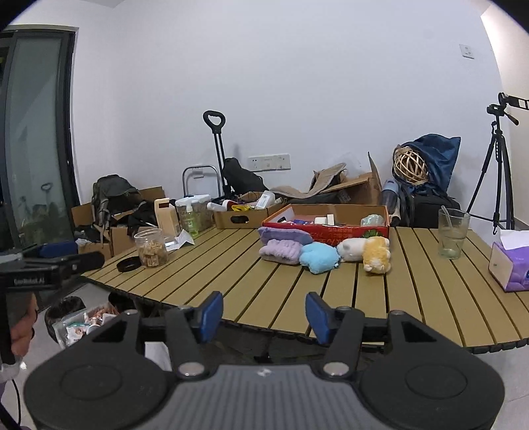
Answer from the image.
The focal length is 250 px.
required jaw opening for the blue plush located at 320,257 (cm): 8.2
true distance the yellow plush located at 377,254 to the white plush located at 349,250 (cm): 7.3
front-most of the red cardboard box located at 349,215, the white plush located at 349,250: white plush
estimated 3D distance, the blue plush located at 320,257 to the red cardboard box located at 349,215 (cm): 31.9
